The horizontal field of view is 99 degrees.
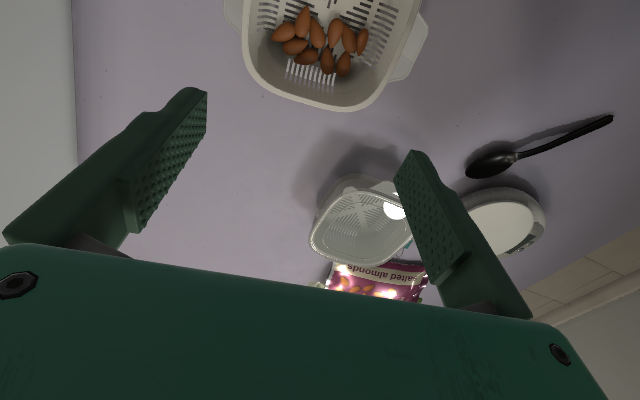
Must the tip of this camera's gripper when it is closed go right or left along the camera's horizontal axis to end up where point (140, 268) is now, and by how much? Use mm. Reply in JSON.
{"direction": "left", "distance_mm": 24}

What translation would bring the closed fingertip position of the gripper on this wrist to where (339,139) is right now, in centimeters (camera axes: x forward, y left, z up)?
(16.1, -2.6, 3.6)

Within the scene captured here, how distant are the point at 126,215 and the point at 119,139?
2.3cm

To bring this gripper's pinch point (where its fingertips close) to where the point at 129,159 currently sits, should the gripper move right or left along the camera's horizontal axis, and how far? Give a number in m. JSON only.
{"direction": "left", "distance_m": 0.049}

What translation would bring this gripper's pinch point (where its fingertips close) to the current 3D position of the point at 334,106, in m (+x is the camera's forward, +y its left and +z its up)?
(0.088, -0.017, 0.048)

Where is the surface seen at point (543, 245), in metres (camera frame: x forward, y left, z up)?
(0.427, -0.350, -0.071)

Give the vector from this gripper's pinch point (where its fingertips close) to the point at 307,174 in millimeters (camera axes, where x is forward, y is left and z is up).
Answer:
(190, 11, 0)

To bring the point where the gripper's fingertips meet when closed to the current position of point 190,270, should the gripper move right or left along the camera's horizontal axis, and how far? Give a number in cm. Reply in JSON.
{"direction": "left", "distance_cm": 1.7}

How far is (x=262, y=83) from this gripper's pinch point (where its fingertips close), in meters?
0.106

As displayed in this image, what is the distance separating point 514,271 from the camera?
471 mm

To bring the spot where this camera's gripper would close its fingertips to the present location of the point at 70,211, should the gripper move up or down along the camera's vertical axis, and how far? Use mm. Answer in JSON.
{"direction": "down", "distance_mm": 33}

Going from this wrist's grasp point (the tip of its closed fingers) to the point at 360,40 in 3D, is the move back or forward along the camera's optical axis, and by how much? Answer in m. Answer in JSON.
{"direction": "forward", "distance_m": 0.084}

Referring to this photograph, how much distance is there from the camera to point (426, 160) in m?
0.139

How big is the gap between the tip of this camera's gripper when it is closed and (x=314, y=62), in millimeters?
135

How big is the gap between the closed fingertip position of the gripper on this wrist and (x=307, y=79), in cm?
13.2

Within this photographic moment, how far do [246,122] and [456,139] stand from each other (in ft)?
0.760

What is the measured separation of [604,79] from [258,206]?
1.292ft

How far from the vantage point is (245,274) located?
0.464 metres

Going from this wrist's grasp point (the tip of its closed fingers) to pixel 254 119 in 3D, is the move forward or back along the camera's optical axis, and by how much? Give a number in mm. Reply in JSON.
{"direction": "forward", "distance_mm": 144}

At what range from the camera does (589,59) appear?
25.5cm
